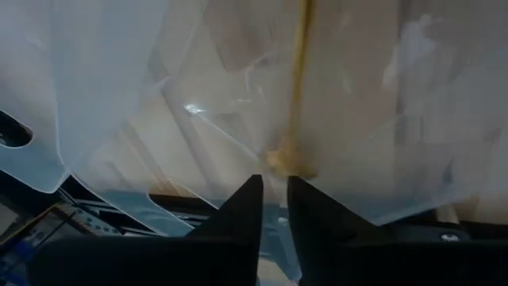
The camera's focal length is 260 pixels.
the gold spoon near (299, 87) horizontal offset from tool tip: right 1.5 cm
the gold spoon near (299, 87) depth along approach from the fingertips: 5.2 cm
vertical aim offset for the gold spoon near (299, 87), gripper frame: up 3.6 cm
